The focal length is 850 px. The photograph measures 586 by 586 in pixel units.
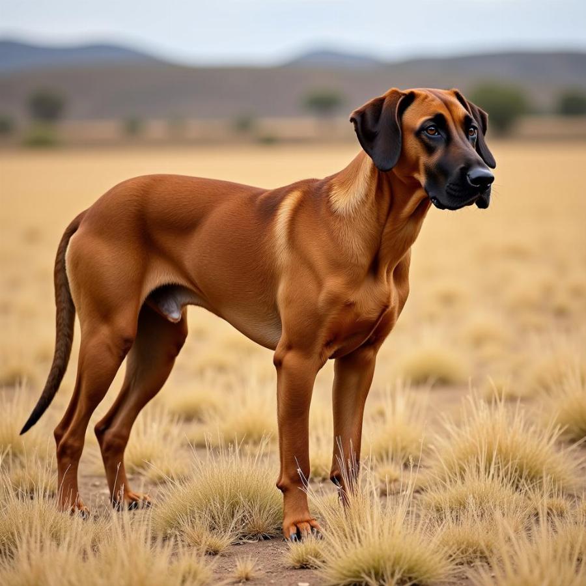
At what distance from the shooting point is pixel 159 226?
5.02 meters

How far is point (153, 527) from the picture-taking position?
4.74 metres

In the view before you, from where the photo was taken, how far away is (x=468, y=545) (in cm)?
425

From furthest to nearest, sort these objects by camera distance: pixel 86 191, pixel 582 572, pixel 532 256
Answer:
pixel 86 191 > pixel 532 256 > pixel 582 572

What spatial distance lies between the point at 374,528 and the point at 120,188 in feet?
8.30

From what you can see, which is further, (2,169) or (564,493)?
(2,169)

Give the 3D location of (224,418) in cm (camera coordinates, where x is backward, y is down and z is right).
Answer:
(-738, 109, -60)

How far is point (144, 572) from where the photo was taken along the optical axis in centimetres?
354

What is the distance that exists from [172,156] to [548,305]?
157 feet

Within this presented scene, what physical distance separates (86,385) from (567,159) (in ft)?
161

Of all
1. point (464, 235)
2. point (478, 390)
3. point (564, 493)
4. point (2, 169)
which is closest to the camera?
point (564, 493)

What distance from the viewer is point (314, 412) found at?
286 inches

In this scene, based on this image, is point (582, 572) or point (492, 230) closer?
point (582, 572)

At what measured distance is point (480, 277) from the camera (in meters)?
16.6

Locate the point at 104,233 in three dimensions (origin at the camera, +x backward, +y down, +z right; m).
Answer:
(-5.04, -0.35, -1.12)

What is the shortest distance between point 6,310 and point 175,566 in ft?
34.6

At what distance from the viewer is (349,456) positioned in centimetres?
482

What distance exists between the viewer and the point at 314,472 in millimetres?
6012

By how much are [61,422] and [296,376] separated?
5.43 ft

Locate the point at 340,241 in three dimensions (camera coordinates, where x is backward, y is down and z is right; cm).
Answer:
(-442, -27, 25)

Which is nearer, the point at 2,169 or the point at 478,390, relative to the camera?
the point at 478,390

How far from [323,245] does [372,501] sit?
1.79 metres

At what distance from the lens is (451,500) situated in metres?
5.00
